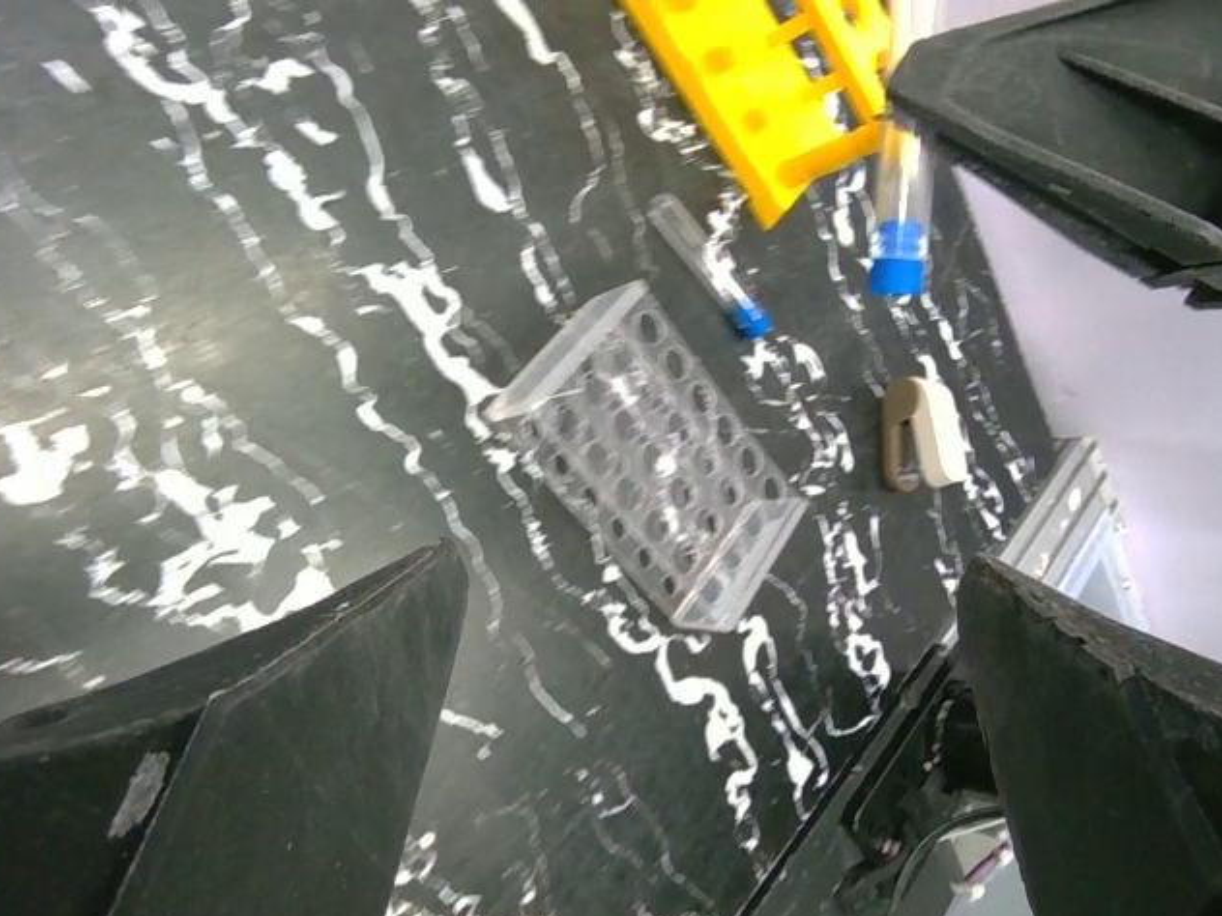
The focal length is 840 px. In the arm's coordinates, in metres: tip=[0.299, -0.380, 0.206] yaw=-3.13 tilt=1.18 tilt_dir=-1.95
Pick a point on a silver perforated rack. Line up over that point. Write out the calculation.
Silver perforated rack: pixel (633, 439)
Spot straight below the gripper: (336, 582)
Error right in the picture ≈ 0.117 m
Error up in the picture ≈ 0.063 m
Picture right, in the arm's axes = (cos(yaw), sin(yaw)) = (cos(-3.13), sin(-3.13)) = (-1.000, -0.012)
Picture up, in the arm's axes = (-sin(yaw), cos(yaw)) = (0.012, -1.000)
Move = error right × picture right + error up × picture up = 0.117 × (-1.000, -0.012) + 0.063 × (0.012, -1.000) = (-0.116, -0.064) m
Target = tip + move = (0.299, -0.380) + (-0.116, -0.064) = (0.183, -0.444) m
Length of the move = √((-0.116)² + (-0.064)²) = 0.132 m
Lined up to begin with (within 0.02 m)? 0.132 ≥ 0.02, so no
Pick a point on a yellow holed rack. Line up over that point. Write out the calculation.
Yellow holed rack: pixel (718, 39)
Spot straight below the gripper: (336, 582)
Error right in the picture ≈ 0.151 m
Error up in the picture ≈ 0.265 m
Picture right, in the arm's axes = (cos(yaw), sin(yaw)) = (cos(-3.13), sin(-3.13)) = (-1.000, -0.012)
Picture up, in the arm's axes = (-sin(yaw), cos(yaw)) = (0.012, -1.000)
Move = error right × picture right + error up × picture up = 0.151 × (-1.000, -0.012) + 0.265 × (0.012, -1.000) = (-0.148, -0.267) m
Target = tip + move = (0.299, -0.380) + (-0.148, -0.267) = (0.151, -0.647) m
Length of the move = √((-0.148)² + (-0.267)²) = 0.305 m
Lined up to begin with (within 0.02 m)? 0.305 ≥ 0.02, so no
